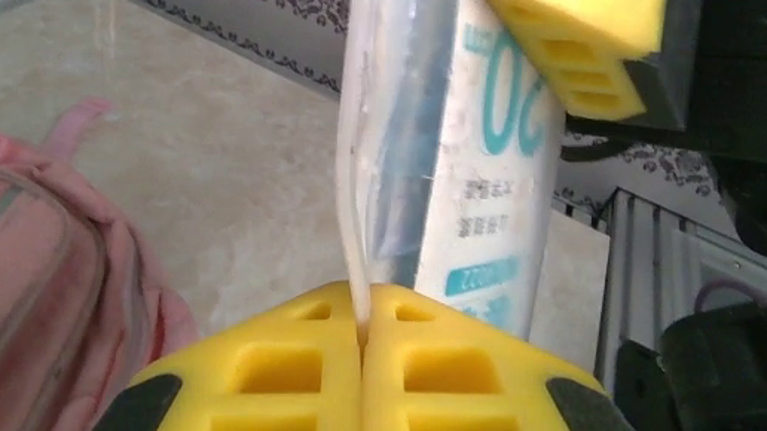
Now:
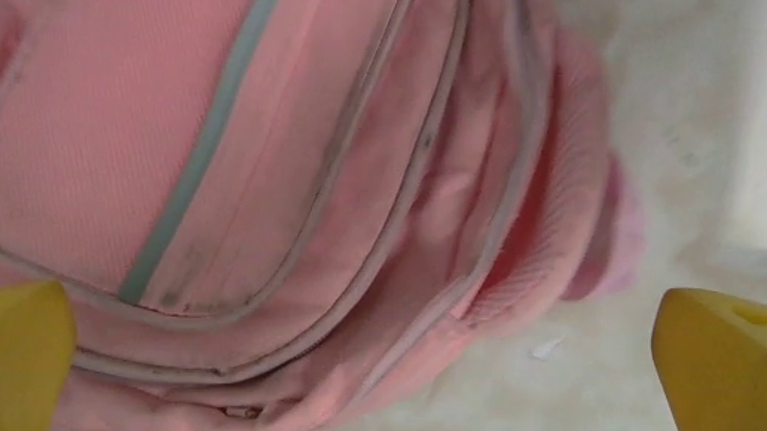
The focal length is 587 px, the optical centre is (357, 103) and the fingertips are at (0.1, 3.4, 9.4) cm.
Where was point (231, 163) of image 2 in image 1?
out of view
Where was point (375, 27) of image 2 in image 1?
[25, 294]
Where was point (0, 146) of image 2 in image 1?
out of view
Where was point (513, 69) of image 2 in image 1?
[126, 316]
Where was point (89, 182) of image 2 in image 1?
out of view
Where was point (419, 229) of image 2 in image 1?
out of view
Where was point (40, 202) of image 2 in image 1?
out of view
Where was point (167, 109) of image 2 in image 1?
out of view
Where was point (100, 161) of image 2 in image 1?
out of view
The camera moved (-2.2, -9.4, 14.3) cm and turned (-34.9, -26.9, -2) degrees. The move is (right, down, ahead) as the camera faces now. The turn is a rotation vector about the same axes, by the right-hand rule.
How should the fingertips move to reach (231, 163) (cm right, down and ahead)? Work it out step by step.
In image 1: out of view, so can't triangulate
Depth by eye ≈ 23.7 cm
Right of the camera = (x - centre x) · depth / focal length = (231 - 357) · 23.7 / 587 = -5.1 cm
Down from the camera = (y - centre y) · depth / focal length = (163 - 103) · 23.7 / 587 = 2.4 cm
Offset = (right, down, depth) - fingertips = (-5.1, 2.4, 23.7) - (0.1, 3.4, 9.4) = (-5.2, -1.0, 14.3) cm
Would closing now pinch that exact spot? no
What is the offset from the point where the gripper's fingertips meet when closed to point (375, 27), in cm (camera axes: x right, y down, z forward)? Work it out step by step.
In image 1: (25, 294)
Lens distortion: small
With the camera's turn undone = (25, 294) rotated by (34.9, 26.9, 2) degrees = (338, -88)
Shift in y = -88 - 27 = -115 px
Pixels from centre = -88 - 103 = -191 px
Depth = (focal length · move down - pixels from centre · move ahead) / shift = (587 · (-9.4) - (-191) · 14.3) / (-115) = (-5517.8 - (-2731.3)) / (-115) = -2786.5 / (-115) = 24.2 cm
Right of the camera = (x - centre x) · depth / focal length = (375 - 357) · 24.2 / 587 = 0.7 cm
Down from the camera = (y - centre y) · depth / focal length = (27 - 103) · 24.2 / 587 = -3.1 cm
Offset = (right, down, depth) - fingertips = (0.7, -3.1, 24.2) - (0.1, 3.4, 9.4) = (0.6, -6.5, 14.8) cm
Would closing now pinch that exact spot? no
